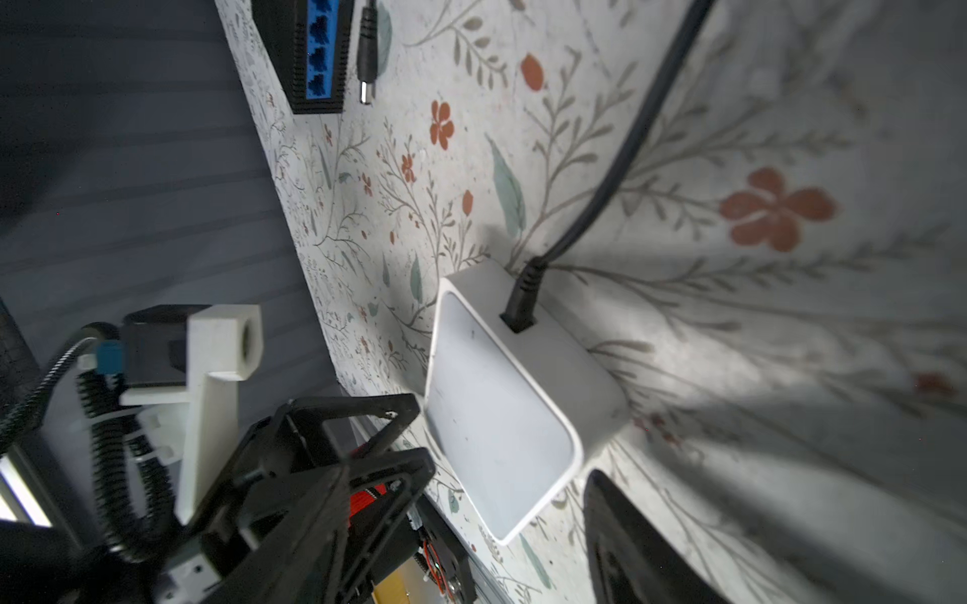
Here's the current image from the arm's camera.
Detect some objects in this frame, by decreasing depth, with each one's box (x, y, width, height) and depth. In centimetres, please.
1. black power cable: [357, 0, 21, 105]; 15.0 cm
2. black power cable: [77, 370, 100, 193]; 13.7 cm
3. white rectangular box: [426, 260, 202, 285]; 10.7 cm
4. black power cable: [501, 0, 214, 333]; 10.2 cm

